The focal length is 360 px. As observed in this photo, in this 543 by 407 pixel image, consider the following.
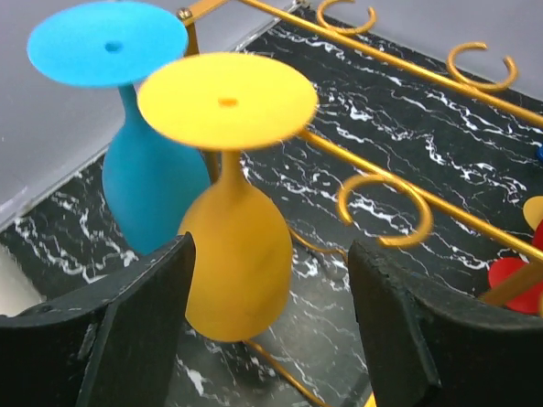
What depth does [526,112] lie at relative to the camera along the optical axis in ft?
0.55

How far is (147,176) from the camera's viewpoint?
0.23 meters

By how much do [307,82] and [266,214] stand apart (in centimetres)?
7.9

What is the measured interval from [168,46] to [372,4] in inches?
29.16

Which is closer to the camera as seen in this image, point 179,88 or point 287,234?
point 179,88

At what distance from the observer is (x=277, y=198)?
0.53 meters

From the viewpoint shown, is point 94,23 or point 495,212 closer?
point 94,23

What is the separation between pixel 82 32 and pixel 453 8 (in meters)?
0.72

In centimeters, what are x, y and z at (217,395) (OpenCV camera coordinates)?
(-5.9, 21.0, 39.2)

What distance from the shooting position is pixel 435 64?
27.60 inches

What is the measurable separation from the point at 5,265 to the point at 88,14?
9.97 inches

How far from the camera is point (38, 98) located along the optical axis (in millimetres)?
489

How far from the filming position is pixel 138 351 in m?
0.09

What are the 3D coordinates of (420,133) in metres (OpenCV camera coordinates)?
(0.251, -0.117, 0.600)

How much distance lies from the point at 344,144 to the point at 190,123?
478 millimetres

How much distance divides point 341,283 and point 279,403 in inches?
6.18

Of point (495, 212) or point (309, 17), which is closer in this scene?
point (495, 212)

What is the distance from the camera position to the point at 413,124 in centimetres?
61.1

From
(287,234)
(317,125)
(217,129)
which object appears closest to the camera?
(217,129)

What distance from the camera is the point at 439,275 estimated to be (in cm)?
46.4

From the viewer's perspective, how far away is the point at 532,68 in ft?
2.13

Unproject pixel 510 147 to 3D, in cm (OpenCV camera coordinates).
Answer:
(39.3, -9.2, 58.1)

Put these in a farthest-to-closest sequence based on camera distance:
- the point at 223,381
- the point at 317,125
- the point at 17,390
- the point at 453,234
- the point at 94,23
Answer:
the point at 317,125 > the point at 453,234 > the point at 223,381 > the point at 94,23 > the point at 17,390
